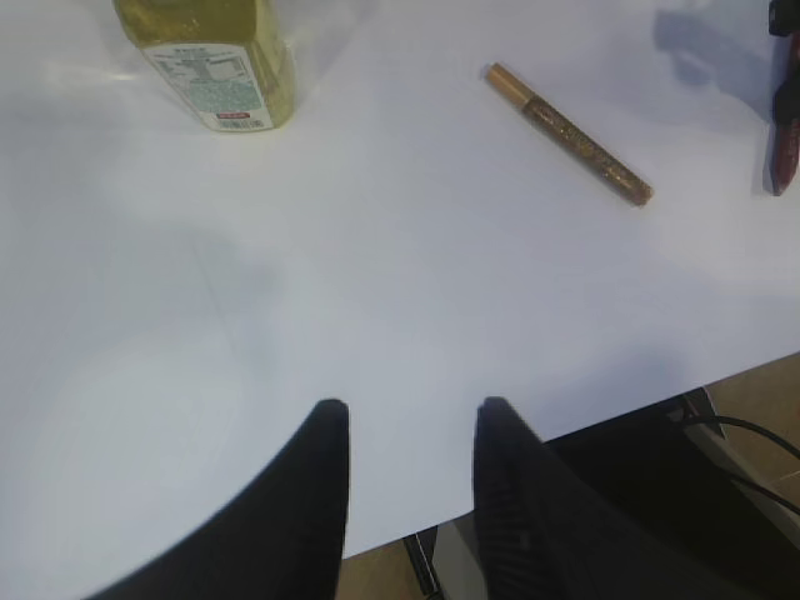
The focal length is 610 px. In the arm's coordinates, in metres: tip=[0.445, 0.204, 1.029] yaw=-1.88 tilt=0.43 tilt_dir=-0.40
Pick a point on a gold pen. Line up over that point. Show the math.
Gold pen: at (531, 105)
Going straight down, the gripper lands at: (388, 355)
Gap right in the image ≈ 0.087 m
Gap up in the image ≈ 0.157 m
Image right, in the arm's axes = (cos(yaw), sin(yaw)) = (cos(-1.88), sin(-1.88)) = (-0.304, -0.953)
Image up, in the arm's axes = (-sin(yaw), cos(yaw)) = (0.953, -0.304)
Move = gap right · image right + gap up · image up = 0.087 · (-0.304, -0.953) + 0.157 · (0.953, -0.304) = (0.123, -0.131) m
Target = tip + move = (0.445, 0.204) + (0.123, -0.131) = (0.568, 0.073) m
Distance to move = √(0.123² + (-0.131)²) = 0.180 m
Already lined up (within 0.02 m)? 0.180 ≥ 0.02, so no
